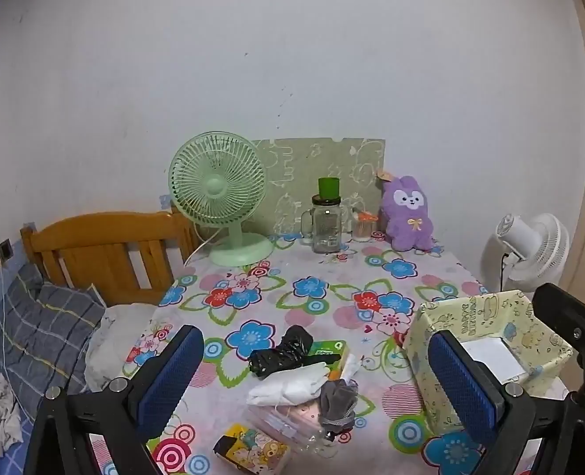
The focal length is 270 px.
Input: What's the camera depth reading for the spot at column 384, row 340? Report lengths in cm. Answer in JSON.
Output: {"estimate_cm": 39.3}
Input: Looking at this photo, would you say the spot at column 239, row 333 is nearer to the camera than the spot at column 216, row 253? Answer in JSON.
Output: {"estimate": true}
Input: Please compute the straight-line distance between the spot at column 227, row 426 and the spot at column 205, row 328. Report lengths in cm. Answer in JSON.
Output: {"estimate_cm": 20.5}
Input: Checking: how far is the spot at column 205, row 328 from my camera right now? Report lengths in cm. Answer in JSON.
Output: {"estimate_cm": 45.0}
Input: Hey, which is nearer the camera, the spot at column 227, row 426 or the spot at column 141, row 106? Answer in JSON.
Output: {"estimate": "spot at column 227, row 426"}
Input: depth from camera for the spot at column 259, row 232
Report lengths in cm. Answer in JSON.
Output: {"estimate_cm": 82.6}
